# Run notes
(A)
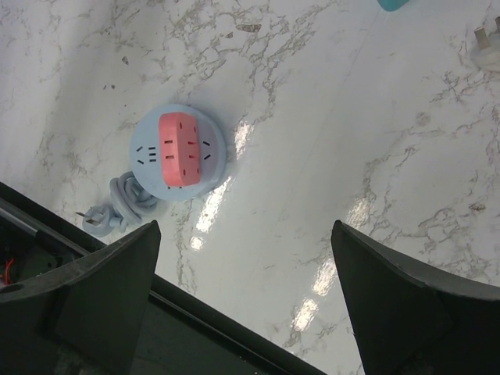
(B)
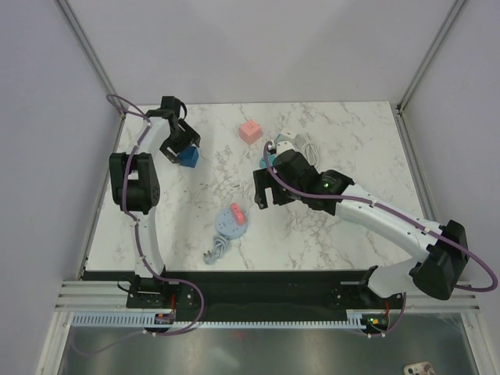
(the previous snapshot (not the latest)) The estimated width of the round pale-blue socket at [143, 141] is 104 millimetres.
